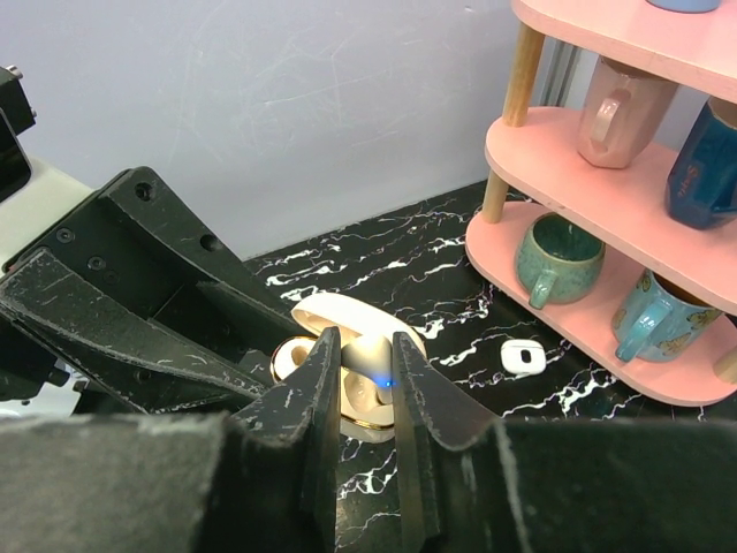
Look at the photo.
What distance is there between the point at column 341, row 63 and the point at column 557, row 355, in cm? 47 cm
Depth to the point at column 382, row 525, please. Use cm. 46 cm
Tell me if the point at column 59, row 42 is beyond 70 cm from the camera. No
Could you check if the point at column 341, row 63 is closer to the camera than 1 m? Yes
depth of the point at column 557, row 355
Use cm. 58 cm
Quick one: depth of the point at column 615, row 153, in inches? 19 in
